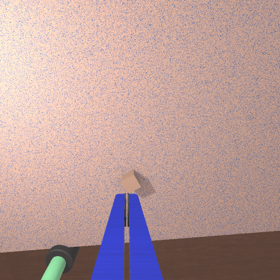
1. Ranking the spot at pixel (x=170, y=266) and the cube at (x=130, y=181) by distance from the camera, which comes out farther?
spot at pixel (x=170, y=266)
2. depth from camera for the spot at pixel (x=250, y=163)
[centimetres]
46.9
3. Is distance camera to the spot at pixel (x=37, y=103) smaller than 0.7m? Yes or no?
yes
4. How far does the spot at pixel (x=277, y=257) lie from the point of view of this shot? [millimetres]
1516
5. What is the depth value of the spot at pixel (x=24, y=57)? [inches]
15.7
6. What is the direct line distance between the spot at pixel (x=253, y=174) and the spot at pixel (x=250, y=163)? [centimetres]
3.3
